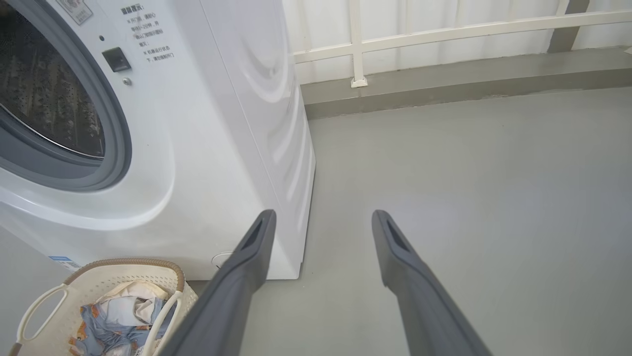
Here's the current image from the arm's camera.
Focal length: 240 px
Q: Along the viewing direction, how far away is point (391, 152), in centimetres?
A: approximately 76.6 centimetres
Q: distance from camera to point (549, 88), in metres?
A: approximately 0.829 metres
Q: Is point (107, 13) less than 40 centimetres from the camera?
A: yes
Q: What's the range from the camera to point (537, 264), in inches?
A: approximately 16.9 inches
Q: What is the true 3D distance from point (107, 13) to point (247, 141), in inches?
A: approximately 6.8 inches
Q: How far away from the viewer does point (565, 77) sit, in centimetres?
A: approximately 79.9 centimetres
